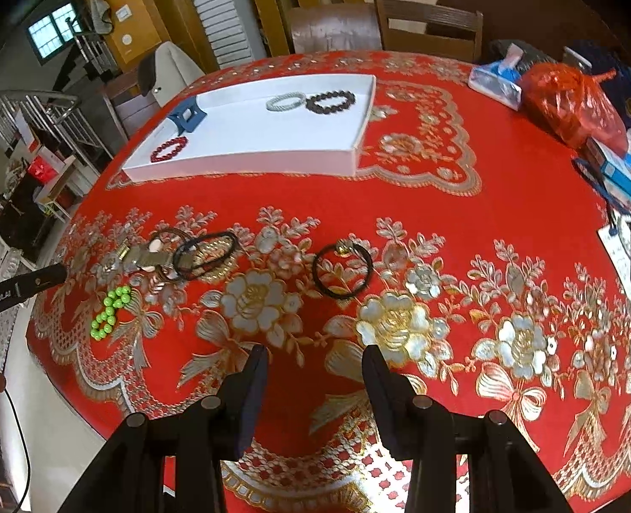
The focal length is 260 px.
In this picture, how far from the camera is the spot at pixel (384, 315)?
Approximately 7 inches
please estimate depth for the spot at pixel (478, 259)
Approximately 7 inches
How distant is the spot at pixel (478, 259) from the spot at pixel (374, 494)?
Approximately 7 inches
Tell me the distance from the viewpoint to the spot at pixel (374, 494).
Approximately 4 inches
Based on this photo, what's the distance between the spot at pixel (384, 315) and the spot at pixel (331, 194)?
Approximately 5 inches
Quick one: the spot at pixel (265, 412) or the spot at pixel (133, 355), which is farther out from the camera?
The spot at pixel (133, 355)
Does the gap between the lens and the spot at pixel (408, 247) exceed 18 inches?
No
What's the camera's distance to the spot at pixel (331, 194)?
Approximately 9 inches
